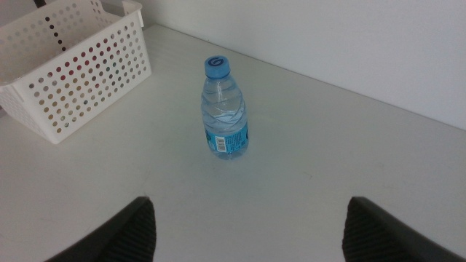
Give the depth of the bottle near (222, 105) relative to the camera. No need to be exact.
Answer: About 44 centimeters
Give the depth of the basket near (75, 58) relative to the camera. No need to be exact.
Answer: About 52 centimeters
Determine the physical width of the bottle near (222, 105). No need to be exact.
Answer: About 6 centimeters
